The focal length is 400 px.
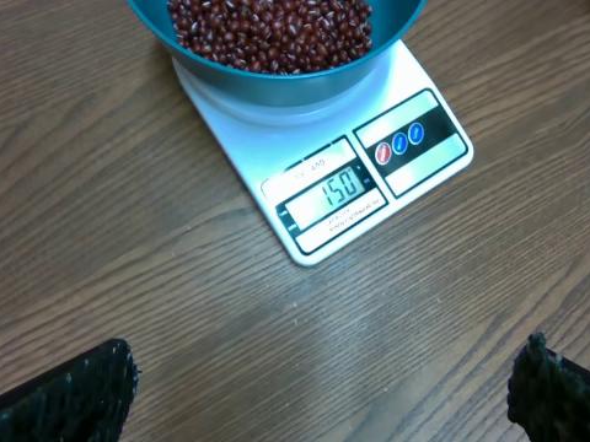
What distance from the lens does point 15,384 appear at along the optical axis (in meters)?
0.251

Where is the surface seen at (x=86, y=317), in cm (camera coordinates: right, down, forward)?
(-12.9, 6.0, 26.1)

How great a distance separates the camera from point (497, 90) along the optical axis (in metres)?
0.303

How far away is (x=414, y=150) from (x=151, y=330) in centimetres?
21.0

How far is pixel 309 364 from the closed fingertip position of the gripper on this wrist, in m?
0.171

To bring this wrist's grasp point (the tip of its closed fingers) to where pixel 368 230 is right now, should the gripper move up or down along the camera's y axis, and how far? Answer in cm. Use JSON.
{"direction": "up", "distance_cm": 2.8}

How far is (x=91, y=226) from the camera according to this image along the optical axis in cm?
27.4

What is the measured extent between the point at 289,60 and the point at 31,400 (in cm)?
21.8

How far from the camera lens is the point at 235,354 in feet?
0.841

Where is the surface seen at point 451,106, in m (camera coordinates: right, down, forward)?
(0.122, -0.089, 0.299)

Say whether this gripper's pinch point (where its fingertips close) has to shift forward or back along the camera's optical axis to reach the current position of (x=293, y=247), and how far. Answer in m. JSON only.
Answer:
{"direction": "forward", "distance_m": 0.161}

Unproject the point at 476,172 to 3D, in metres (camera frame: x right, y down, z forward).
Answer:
(0.136, -0.036, 0.287)

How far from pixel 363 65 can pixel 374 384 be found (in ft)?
0.632

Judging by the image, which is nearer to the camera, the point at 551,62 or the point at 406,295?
the point at 406,295

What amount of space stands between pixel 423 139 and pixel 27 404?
0.850ft

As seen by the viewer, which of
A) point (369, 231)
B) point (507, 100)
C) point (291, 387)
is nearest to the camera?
point (291, 387)

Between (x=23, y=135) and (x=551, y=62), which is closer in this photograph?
(x=23, y=135)

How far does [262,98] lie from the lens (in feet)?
0.743

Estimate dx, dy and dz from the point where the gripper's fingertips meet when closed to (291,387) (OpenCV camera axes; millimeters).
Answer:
(-9, 71, 157)

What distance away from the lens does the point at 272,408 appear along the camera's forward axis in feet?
0.818

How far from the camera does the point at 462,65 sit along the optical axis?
0.308 metres

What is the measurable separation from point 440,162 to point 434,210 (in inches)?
1.36

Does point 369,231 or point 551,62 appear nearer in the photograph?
point 369,231

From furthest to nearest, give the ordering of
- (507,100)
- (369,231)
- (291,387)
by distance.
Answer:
1. (507,100)
2. (369,231)
3. (291,387)

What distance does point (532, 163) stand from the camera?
0.950 feet

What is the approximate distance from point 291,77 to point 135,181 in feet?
0.487

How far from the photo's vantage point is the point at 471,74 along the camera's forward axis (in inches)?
12.05
